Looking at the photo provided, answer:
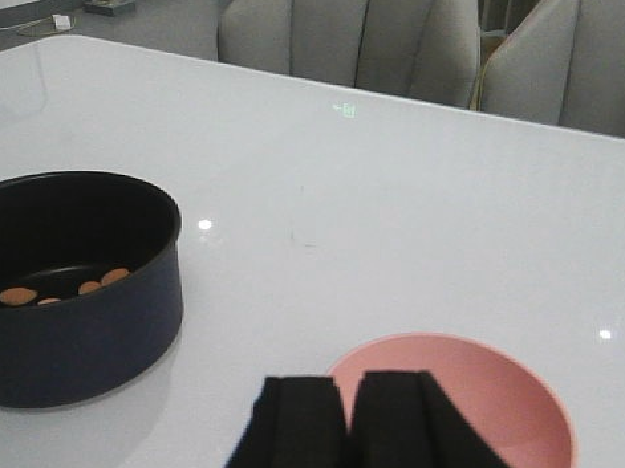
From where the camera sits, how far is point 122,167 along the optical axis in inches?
27.94

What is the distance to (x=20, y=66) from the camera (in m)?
0.983

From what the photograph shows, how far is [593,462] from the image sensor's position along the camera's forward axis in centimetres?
38.2

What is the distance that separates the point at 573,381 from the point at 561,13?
0.754 meters

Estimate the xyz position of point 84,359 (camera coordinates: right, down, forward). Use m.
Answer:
(-0.137, 0.076, 0.398)

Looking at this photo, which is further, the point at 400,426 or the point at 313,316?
the point at 313,316

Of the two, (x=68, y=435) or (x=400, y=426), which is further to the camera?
(x=68, y=435)

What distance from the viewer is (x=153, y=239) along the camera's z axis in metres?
0.511

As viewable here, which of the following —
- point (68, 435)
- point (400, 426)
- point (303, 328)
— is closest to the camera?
point (400, 426)

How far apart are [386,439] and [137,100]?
0.853 m

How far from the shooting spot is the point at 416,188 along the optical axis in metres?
0.675

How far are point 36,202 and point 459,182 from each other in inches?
16.19

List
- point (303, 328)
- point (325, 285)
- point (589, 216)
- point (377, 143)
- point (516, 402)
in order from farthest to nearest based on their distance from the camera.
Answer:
point (377, 143) → point (589, 216) → point (325, 285) → point (303, 328) → point (516, 402)

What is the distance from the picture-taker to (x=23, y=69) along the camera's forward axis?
0.973 meters

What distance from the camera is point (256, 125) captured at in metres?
0.814

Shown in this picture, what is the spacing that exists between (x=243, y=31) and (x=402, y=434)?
1168 mm

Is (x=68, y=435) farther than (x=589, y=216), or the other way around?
(x=589, y=216)

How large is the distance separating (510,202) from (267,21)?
70.4cm

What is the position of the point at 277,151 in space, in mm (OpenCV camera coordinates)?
(-39, -94, 750)

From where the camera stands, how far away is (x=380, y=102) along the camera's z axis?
886mm

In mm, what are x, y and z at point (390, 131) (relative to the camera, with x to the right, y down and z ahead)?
(96, -126, 803)

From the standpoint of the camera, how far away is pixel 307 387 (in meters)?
0.104

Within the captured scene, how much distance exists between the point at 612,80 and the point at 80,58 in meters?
0.826
